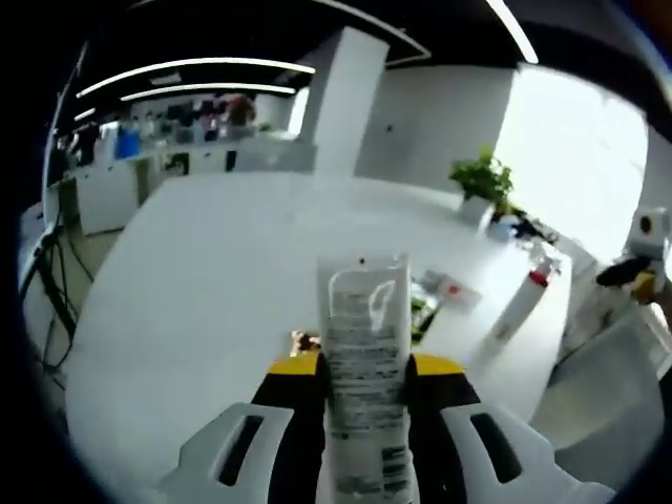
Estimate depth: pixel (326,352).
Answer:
3.8 inches
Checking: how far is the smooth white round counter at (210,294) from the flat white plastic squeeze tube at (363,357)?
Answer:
10.0 inches
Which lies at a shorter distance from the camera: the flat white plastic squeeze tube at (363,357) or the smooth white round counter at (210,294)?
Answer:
the flat white plastic squeeze tube
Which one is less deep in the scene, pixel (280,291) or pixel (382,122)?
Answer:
pixel (280,291)
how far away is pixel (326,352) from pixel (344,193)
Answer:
30.5 inches
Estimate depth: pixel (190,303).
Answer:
8.8 inches
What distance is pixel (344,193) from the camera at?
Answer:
32.0 inches
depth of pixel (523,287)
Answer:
9.7 inches
